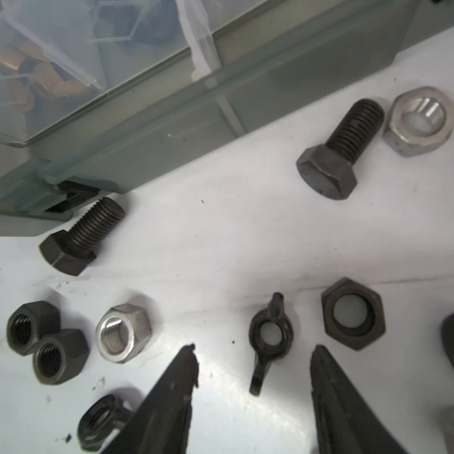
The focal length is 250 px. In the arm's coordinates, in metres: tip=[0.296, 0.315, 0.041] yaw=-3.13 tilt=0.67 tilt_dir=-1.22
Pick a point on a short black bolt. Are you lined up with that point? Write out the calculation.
Short black bolt: pixel (67, 248)
Where the gripper would land if lowered straight down: (261, 338)
Error right in the image ≈ -0.101 m
Error up in the image ≈ 0.039 m
Image right, in the arm's axes = (cos(yaw), sin(yaw)) = (cos(-3.13), sin(-3.13)) = (-1.000, -0.012)
Image up, in the arm's axes = (-sin(yaw), cos(yaw)) = (0.012, -1.000)
Move = error right · image right + error up · image up = -0.101 · (-1.000, -0.012) + 0.039 · (0.012, -1.000) = (0.101, -0.038) m
Goal = tip + move = (0.296, 0.315) + (0.101, -0.038) = (0.397, 0.277) m
Distance to move = √(0.101² + (-0.038)²) = 0.108 m
Lined up (within 0.02 m)? 0.108 ≥ 0.02, so no
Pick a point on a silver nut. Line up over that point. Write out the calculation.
Silver nut: pixel (122, 328)
Where the gripper would land if lowered straight down: (261, 338)
Error right in the image ≈ -0.073 m
Error up in the image ≈ 0.001 m
Image right, in the arm's axes = (cos(yaw), sin(yaw)) = (cos(-3.13), sin(-3.13)) = (-1.000, -0.012)
Image up, in the arm's axes = (-sin(yaw), cos(yaw)) = (0.012, -1.000)
Move = error right · image right + error up · image up = -0.073 · (-1.000, -0.012) + 0.001 · (0.012, -1.000) = (0.073, 0.000) m
Goal = tip + move = (0.296, 0.315) + (0.073, 0.000) = (0.369, 0.315) m
Distance to move = √(0.073² + 0.000²) = 0.073 m
Already lined up (within 0.02 m)? 0.073 ≥ 0.02, so no
